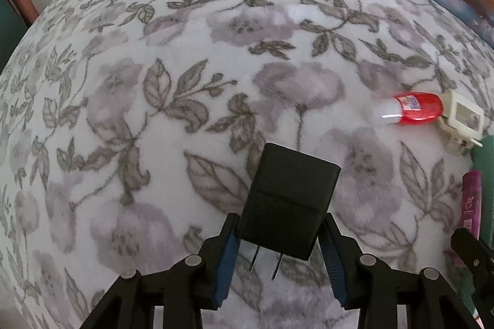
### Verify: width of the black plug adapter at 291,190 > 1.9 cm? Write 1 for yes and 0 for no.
1

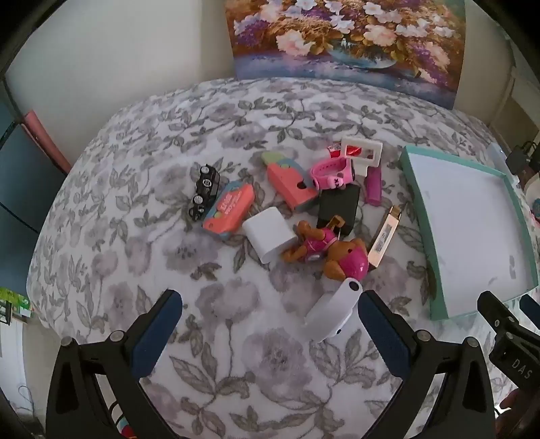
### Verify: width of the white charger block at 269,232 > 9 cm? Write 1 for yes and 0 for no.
0

